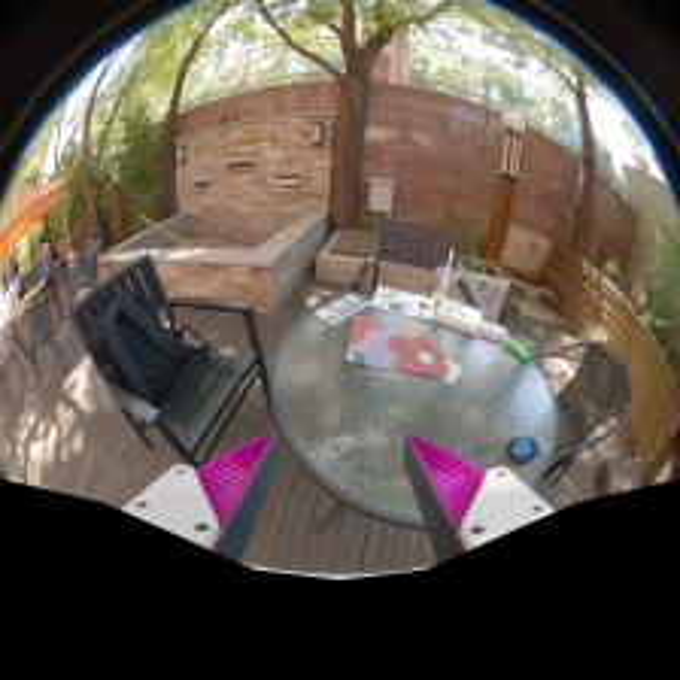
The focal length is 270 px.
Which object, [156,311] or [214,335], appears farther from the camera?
[214,335]

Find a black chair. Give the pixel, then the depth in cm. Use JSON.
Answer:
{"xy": [153, 350], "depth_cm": 82.3}

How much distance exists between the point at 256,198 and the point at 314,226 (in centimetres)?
122.2

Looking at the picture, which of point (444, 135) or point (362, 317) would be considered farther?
point (444, 135)

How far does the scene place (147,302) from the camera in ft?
2.873

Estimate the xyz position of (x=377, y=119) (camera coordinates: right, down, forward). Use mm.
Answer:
(480, -2800, 2479)

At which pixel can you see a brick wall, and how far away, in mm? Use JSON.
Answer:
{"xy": [274, 153], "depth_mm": 2740}

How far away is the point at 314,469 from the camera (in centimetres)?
41.8

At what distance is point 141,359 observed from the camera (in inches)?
29.83

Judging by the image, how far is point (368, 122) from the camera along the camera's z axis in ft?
8.292

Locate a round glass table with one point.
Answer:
[365, 441]

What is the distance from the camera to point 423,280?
8.163 feet

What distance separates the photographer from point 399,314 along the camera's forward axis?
2.639ft

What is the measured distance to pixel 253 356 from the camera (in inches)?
41.59

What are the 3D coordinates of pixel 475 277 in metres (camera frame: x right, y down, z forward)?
(1.022, -0.466, 1.798)

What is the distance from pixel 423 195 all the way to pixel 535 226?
182.1 centimetres

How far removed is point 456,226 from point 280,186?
8.052 feet

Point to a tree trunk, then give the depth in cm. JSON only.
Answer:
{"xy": [353, 122], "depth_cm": 238.1}

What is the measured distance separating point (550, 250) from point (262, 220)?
4.216 metres

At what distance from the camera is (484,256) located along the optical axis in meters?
2.251

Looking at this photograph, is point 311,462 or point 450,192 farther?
point 450,192
